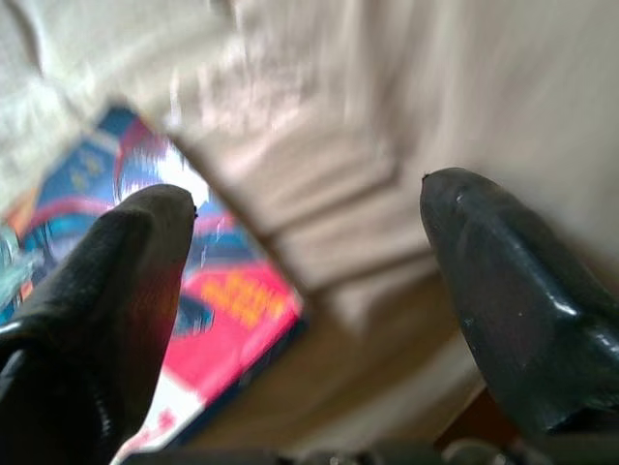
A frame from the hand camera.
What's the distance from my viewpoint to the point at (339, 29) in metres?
0.128 meters
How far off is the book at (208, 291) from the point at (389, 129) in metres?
0.090 meters
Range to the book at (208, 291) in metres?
0.150 meters
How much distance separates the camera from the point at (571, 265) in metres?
0.060 meters
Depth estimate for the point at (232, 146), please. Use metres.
0.177 meters
